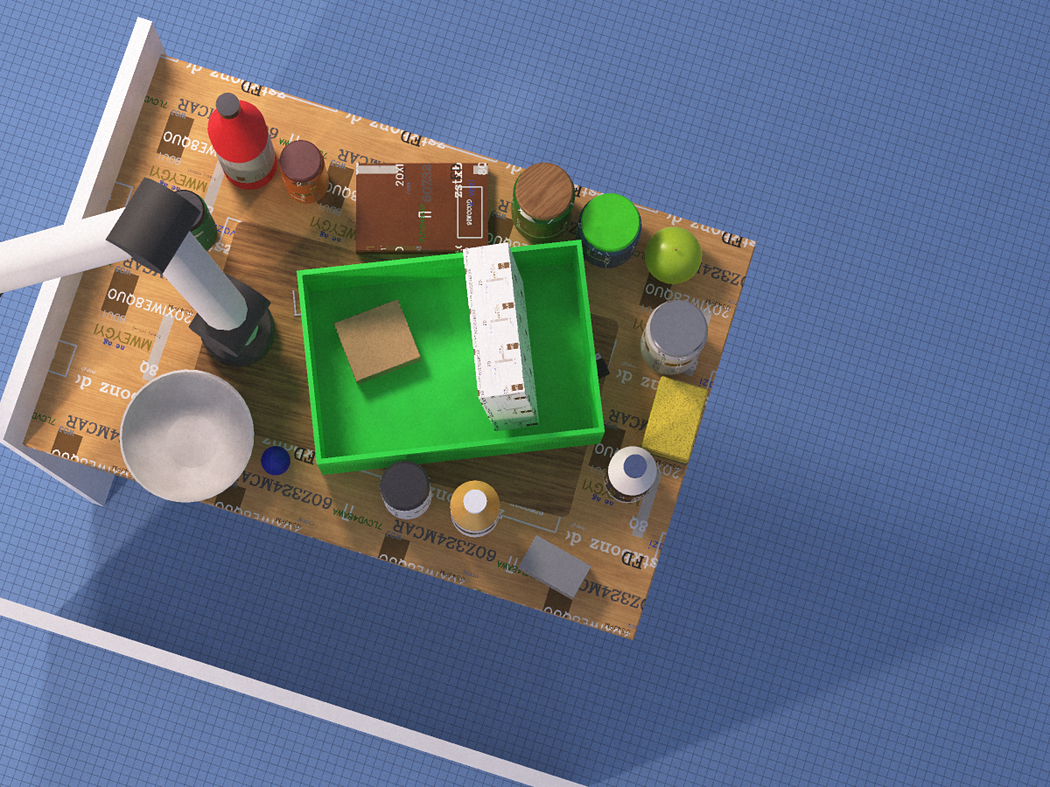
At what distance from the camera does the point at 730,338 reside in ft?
13.092

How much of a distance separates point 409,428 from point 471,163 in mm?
376

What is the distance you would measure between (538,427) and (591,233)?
27.7 cm

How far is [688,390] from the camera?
319.1cm

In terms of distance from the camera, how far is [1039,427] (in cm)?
397.9

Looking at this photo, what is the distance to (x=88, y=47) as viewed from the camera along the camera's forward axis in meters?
4.043

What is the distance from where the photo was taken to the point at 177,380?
3178 mm

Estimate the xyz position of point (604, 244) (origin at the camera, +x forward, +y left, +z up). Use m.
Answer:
(3.150, -0.106, 0.200)

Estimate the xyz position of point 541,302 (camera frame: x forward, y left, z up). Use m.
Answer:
(3.241, -0.022, 0.126)

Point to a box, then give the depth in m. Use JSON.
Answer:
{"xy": [377, 342], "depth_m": 3.194}

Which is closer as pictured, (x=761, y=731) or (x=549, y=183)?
(x=549, y=183)

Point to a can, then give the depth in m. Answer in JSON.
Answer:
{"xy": [406, 490], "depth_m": 3.078}

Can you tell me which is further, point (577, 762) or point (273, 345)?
point (577, 762)

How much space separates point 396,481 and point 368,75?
46.29 inches

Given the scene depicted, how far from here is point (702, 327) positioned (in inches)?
121.94

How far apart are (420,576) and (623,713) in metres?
0.405

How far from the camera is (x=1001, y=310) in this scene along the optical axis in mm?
4008

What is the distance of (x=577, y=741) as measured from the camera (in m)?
3.883
